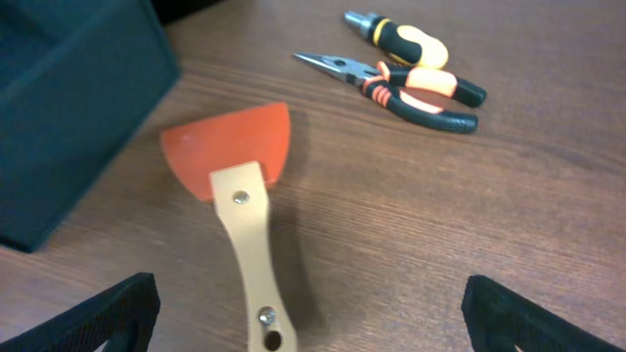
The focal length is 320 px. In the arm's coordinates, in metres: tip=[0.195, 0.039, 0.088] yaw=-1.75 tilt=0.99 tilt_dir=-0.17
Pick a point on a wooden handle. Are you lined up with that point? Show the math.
Wooden handle: at (242, 201)
Spot straight below the gripper: (313, 330)
Gap right in the image ≈ -0.047 m
Gap up in the image ≈ 0.075 m
Image right, in the arm's axes = (cos(yaw), sin(yaw)) = (cos(-1.75), sin(-1.75)) = (-0.178, -0.984)
Image up, in the arm's axes = (-sin(yaw), cos(yaw)) = (0.984, -0.178)
Move = gap right × image right + gap up × image up = -0.047 × (-0.178, -0.984) + 0.075 × (0.984, -0.178) = (0.082, 0.033) m
Target = tip + move = (0.195, 0.039) + (0.082, 0.033) = (0.277, 0.072) m
Length of the move = √(0.082² + 0.033²) = 0.088 m
Lined up (within 0.02 m)? 0.088 ≥ 0.02, so no
